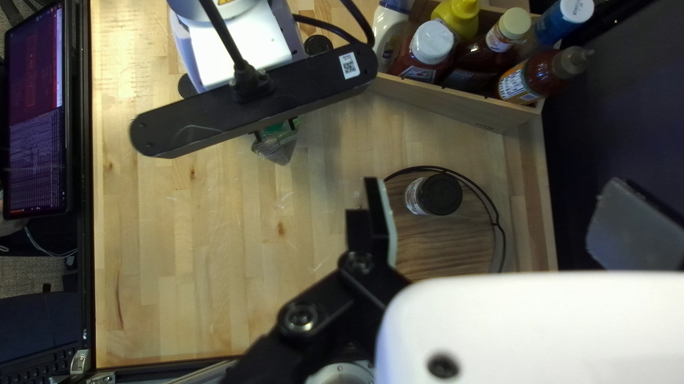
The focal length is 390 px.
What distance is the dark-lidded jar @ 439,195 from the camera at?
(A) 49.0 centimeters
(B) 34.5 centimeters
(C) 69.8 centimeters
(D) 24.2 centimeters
(A)
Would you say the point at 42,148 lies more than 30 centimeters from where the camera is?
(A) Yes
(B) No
(A)
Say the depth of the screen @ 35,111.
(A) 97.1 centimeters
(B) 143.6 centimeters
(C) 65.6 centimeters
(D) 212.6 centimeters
(C)
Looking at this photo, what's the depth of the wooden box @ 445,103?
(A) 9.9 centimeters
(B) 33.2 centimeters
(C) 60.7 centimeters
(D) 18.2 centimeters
(C)
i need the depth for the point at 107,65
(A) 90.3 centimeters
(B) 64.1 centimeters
(B)
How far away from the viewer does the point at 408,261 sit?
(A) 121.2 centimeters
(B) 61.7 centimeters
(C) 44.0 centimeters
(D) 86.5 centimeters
(B)
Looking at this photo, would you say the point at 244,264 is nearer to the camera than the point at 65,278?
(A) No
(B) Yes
(B)
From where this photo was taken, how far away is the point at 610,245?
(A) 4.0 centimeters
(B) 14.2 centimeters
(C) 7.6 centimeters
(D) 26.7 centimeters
(B)
